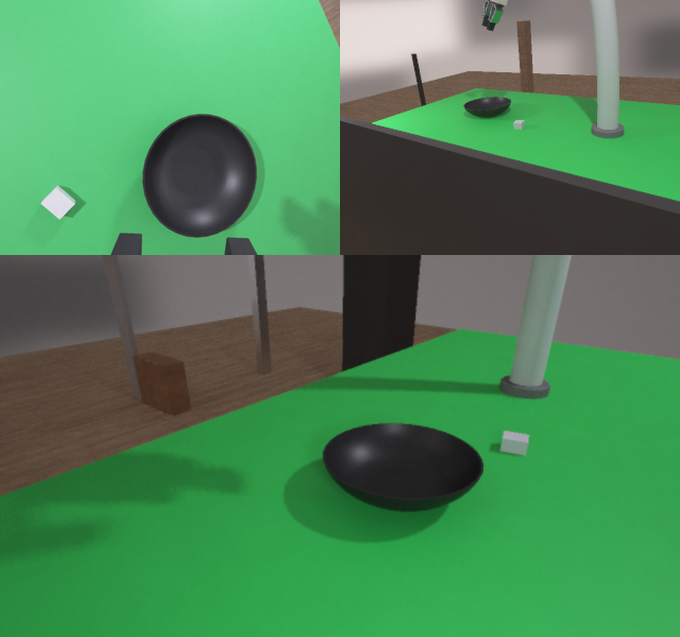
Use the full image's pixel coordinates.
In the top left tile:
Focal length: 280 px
**Question:** How far ahead of the fingertips is the bowl located at (199,175), measured along the gripper's pointing direction?
**Answer:** Still 31.1 centimeters.

**Question:** How far would the fingers have to move in a straight line to touch the block located at (58,202)?
**Answer:** The block located at (58,202) is 30.6 centimeters away.

**Question:** For alignment with the bowl located at (199,175), would you move the gripper left or right?
**Answer:** Right, as far as I can tell.

